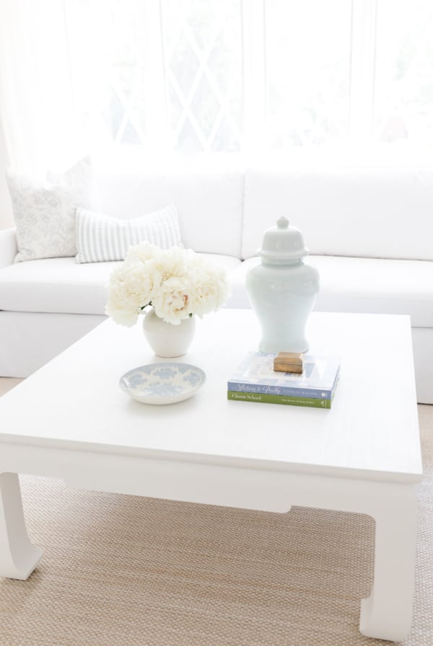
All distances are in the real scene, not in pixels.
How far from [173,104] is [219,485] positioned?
8.92 ft

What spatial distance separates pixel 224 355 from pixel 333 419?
442mm

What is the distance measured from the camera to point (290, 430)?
4.25 ft

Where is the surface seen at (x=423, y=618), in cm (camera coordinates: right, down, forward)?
(42, 60, 133)

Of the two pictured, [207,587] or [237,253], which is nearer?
[207,587]

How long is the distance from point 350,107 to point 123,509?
234 centimetres

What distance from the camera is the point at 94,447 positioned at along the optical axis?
1.28 meters

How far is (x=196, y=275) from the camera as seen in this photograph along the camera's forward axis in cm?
158

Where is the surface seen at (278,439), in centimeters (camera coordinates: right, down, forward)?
(12, 22, 126)

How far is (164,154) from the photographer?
3.56 meters

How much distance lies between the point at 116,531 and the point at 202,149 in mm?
2382

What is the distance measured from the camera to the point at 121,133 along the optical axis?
361 centimetres

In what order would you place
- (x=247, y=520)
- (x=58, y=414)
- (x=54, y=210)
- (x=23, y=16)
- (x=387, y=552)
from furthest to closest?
1. (x=23, y=16)
2. (x=54, y=210)
3. (x=247, y=520)
4. (x=58, y=414)
5. (x=387, y=552)

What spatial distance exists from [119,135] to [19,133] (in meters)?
0.55

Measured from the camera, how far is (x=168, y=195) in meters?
2.95

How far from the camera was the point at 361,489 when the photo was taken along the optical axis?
1163 millimetres

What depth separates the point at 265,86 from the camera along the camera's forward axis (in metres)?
3.36

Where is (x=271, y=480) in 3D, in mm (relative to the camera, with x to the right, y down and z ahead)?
(101, 288, 1207)

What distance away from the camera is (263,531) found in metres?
1.63

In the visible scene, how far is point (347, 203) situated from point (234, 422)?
1.61 m

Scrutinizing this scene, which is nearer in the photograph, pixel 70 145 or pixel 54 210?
pixel 54 210

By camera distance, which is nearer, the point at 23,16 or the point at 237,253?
the point at 237,253

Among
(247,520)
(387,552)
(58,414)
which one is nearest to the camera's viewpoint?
(387,552)
